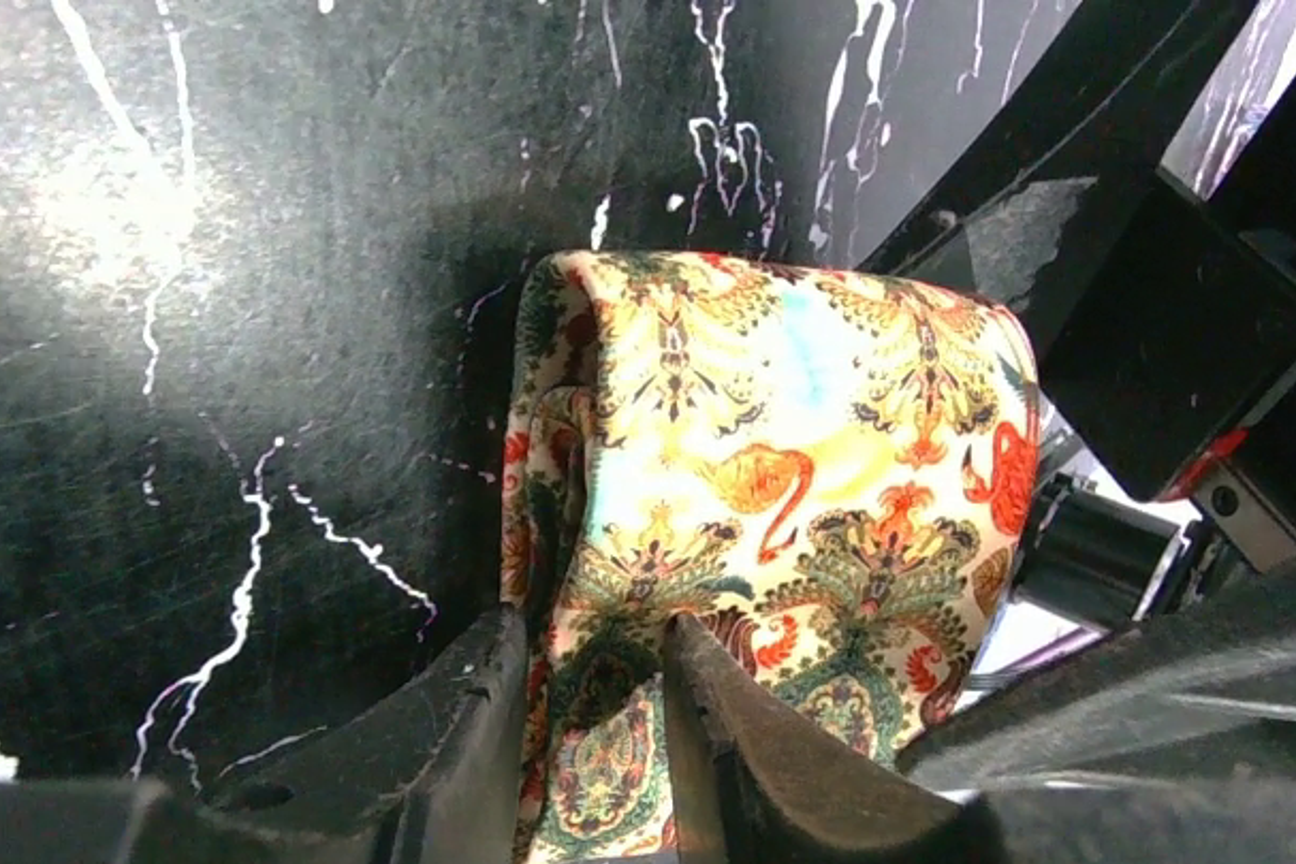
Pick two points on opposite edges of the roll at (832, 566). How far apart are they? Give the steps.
Actual size ≈ 8.0 cm
Edges: (500, 566), (1013, 566)
Size in the image = 1013 - 500 = 513 px
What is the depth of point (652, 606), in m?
0.13
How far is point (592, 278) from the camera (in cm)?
11.2
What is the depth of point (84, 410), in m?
0.09
